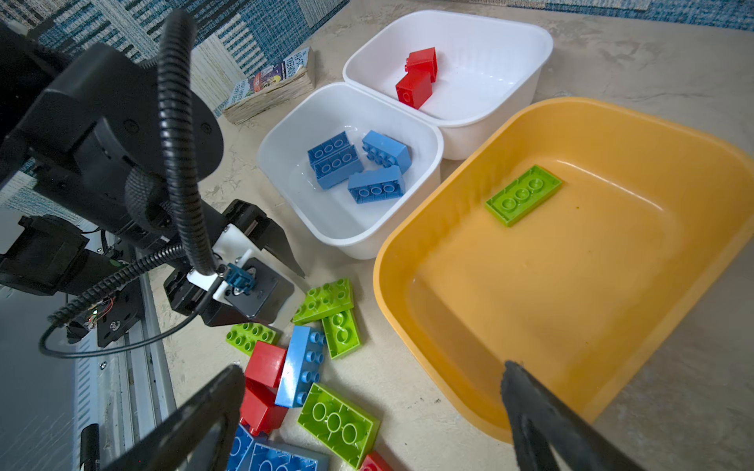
- Say the gripper slides left. Does it end up farther from the blue brick at pixel (304, 357)? Write 1 for yes and 0 for no.
- 0
- Is the yellow-orange plastic tub at pixel (564, 293) down or up from the green brick at pixel (538, 183) as it appears in the image?
- down
- Okay, so there's the white tub at pixel (493, 54). Is the yellow-orange plastic tub at pixel (564, 293) farther from the camera than that, or closer?
- closer
